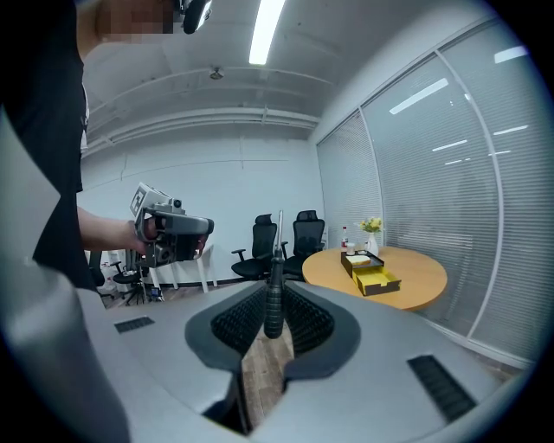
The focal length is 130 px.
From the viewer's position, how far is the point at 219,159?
6.813 ft

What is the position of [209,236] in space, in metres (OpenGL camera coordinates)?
(-1.144, -0.306, -2.021)

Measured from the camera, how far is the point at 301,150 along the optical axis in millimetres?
2428

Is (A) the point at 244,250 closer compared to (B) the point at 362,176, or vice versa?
(B) the point at 362,176

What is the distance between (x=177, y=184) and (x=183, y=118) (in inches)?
43.80

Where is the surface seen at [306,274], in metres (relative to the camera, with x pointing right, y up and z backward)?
(0.182, -0.358, -0.778)

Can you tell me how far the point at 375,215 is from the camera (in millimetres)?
1281

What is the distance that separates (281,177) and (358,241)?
1.64 meters

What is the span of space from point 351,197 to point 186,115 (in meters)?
2.75

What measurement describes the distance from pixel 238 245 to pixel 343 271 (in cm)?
176.3

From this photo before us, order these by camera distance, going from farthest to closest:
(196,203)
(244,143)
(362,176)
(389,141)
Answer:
1. (244,143)
2. (196,203)
3. (362,176)
4. (389,141)

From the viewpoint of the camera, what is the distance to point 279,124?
2.02m

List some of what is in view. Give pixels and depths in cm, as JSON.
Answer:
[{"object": "screwdriver", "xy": [273, 302], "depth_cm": 9.7}]

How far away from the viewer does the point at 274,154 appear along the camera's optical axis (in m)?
2.31

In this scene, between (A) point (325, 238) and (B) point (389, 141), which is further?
(A) point (325, 238)

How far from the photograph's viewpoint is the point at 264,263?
1.73m

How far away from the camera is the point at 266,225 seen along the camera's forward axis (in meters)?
2.04

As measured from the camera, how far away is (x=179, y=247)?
21.4 cm
